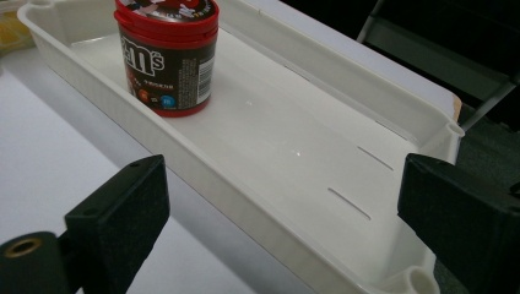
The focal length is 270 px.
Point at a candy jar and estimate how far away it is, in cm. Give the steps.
Location: (167, 55)
Edges: (124, 58), (214, 58)
Apparent size = 214 - 124 = 90 px
True size ~ 5.9 cm
Distance = focal length * true size / apparent size = 270 * 5.9 / 90 = 17.7 cm
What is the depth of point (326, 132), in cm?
24.2
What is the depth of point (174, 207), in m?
0.16
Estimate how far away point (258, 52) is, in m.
0.31
